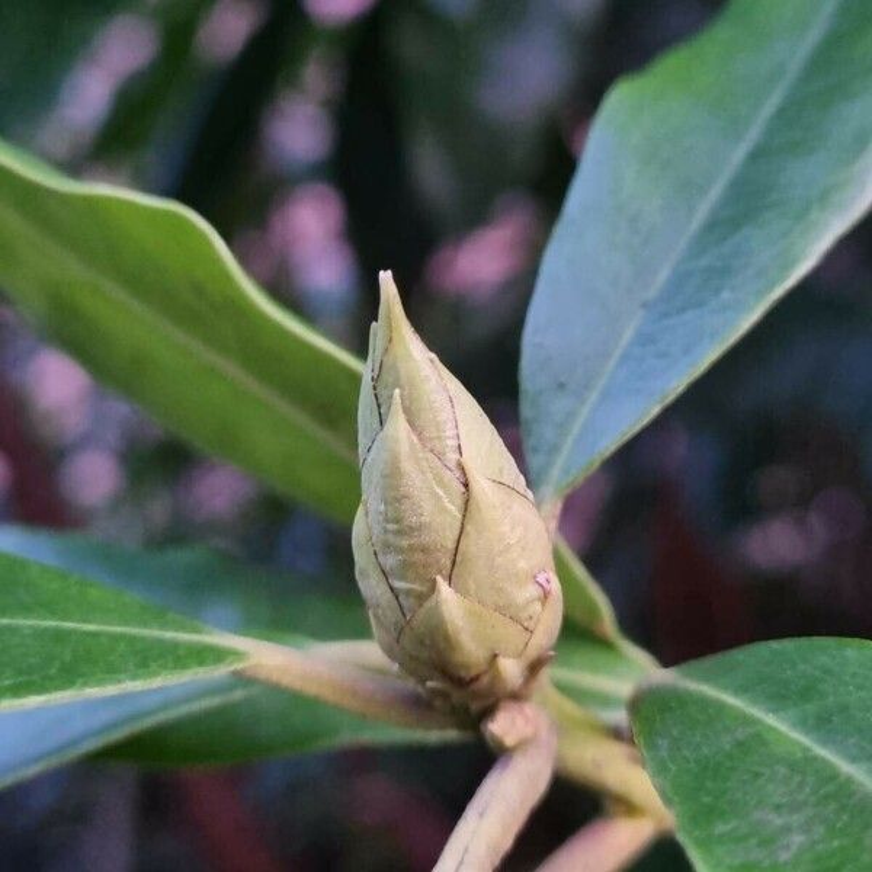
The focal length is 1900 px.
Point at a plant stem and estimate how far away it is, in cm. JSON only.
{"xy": [345, 680], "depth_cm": 15.1}
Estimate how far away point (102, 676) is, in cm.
13.9
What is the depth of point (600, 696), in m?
0.182
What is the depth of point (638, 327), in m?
0.180
